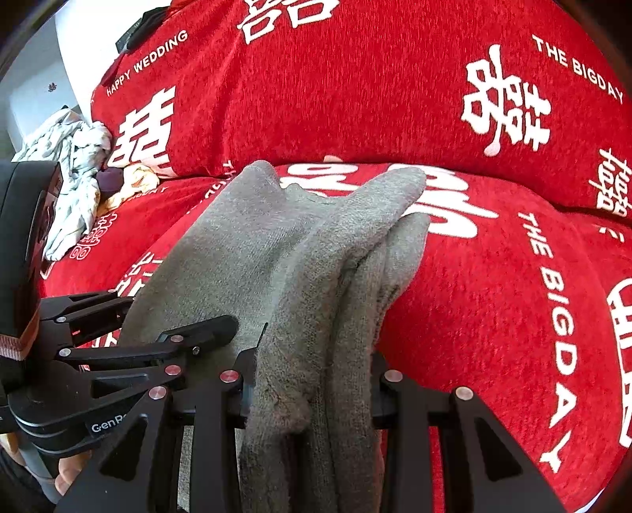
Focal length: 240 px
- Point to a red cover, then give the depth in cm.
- (395, 99), 30.0 cm
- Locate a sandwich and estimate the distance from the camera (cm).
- no sandwich in view
